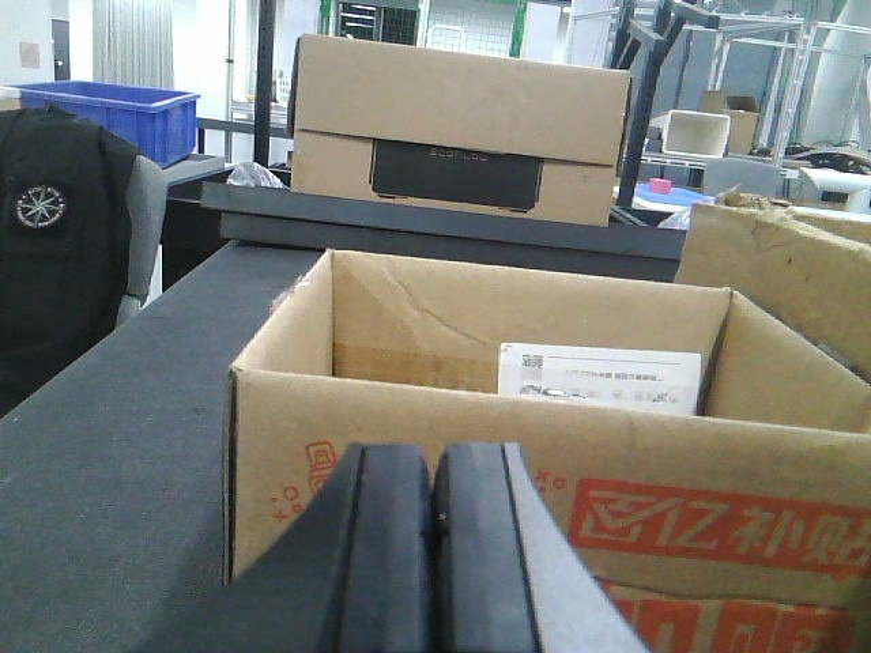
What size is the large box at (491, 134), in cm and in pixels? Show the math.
Physical size ~ 48.6 cm
Opposite edges: (290, 111), (619, 150)
Size in pixels = sqrt((619 - 290)**2 + (150 - 111)**2) = 331 px
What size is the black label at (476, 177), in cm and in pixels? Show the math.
Physical size ~ 24.9 cm
Opposite edges: (372, 166), (538, 184)
Size in pixels = sqrt((538 - 372)**2 + (184 - 166)**2) = 167 px
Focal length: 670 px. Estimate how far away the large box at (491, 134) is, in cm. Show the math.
Depth = focal length * physical size / size in pixels = 670 * 48.6 / 331 = 98.4 cm
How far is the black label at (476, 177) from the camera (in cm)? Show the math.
Depth = focal length * physical size / size in pixels = 670 * 24.9 / 167 = 99.9 cm
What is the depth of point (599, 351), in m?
0.35
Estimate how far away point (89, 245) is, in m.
1.10
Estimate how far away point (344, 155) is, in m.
0.98
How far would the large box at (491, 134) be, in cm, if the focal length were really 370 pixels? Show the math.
Depth = focal length * physical size / size in pixels = 370 * 48.6 / 331 = 54.3 cm
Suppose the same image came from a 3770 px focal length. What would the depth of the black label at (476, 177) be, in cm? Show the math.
Depth = focal length * physical size / size in pixels = 3770 * 24.9 / 167 = 562.1 cm
